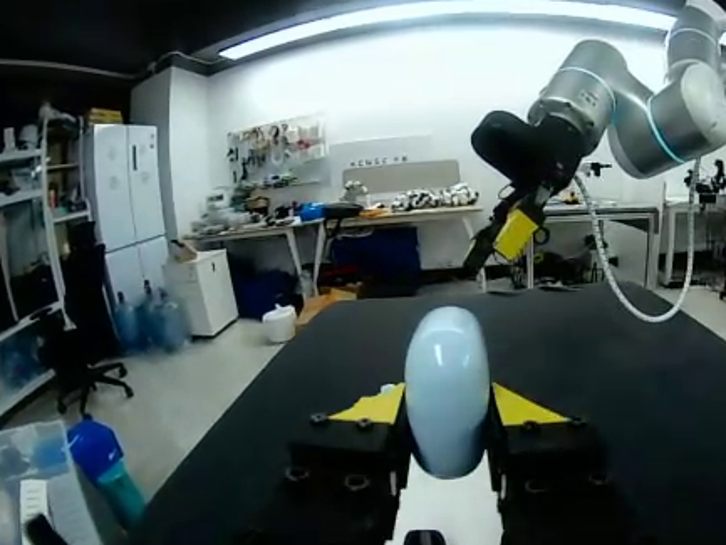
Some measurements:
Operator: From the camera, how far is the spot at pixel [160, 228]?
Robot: 3.10m
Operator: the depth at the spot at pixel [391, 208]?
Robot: 2.72m
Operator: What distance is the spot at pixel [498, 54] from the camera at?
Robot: 2.56m
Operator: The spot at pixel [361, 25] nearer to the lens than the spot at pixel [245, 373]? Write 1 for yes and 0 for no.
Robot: 0
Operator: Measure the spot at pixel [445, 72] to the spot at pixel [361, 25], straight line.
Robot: 0.96m
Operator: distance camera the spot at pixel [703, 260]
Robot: 2.31m
